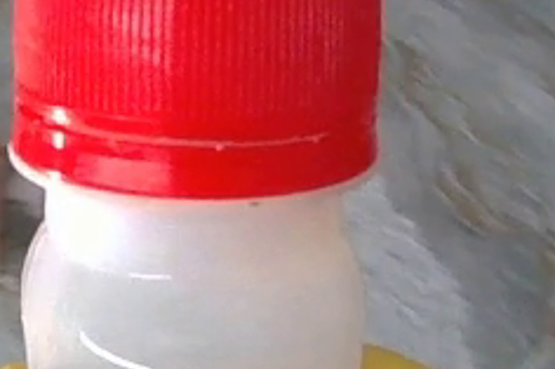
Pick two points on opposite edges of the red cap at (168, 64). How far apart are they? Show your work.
True span ≈ 2.8 cm
Opposite edges: (14, 62), (376, 69)
Span in pixels = √((376 − 14)² + (69 − 62)²) = 362 px
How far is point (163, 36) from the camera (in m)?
0.063
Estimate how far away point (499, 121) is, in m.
0.323
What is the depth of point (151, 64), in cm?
6.4
